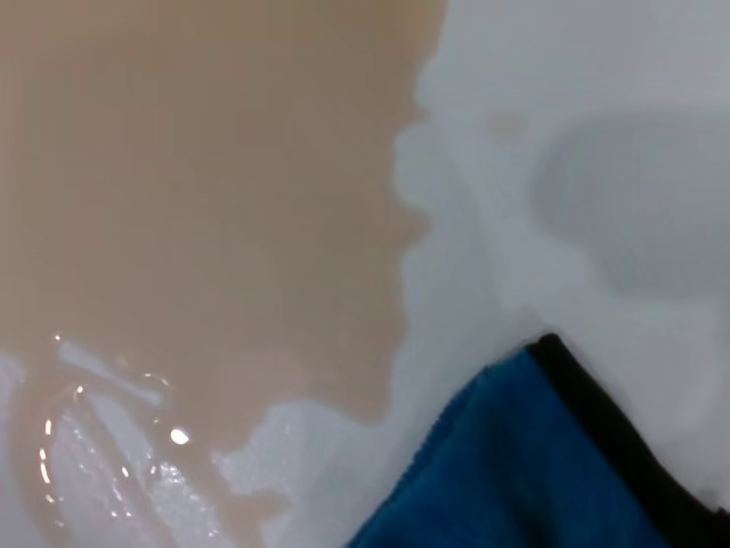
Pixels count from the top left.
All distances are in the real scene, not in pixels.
how far is it point (581,67) to point (215,433)
~13.9 cm
Compute the depth of the puddle at (207,206) in camera coordinates.
~18.9 cm
distance from camera to point (397,193)?
~18.7 cm
In this picture, how far from the camera is point (280,37)?
~18.9 cm
